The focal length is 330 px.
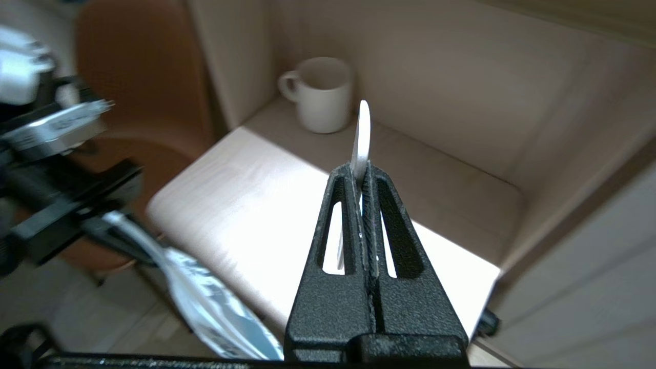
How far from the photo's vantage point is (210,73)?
1.609ft

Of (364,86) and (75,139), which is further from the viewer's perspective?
(364,86)

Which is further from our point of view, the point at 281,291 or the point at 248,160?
the point at 248,160

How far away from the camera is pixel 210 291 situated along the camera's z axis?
1.049ft

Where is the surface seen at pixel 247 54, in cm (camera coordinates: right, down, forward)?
(-12.6, -20.7, 52.4)

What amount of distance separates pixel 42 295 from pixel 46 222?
126.5 centimetres

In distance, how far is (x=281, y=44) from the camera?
0.563m

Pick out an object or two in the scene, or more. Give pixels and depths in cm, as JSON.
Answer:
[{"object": "tabletop", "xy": [246, 205], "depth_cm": 49.5}]

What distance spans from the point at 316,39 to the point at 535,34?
31.4cm

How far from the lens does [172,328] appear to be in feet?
3.568

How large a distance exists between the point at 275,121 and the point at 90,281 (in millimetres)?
1069

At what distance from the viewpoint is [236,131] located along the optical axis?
591mm

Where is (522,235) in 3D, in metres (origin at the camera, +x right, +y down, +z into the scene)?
(0.252, 0.064, 0.424)

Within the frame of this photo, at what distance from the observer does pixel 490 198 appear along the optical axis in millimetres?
490

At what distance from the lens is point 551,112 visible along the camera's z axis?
40.3cm

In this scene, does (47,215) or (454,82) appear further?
(454,82)

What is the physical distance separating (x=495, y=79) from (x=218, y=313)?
421 millimetres

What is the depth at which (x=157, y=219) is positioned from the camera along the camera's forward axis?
50.1cm
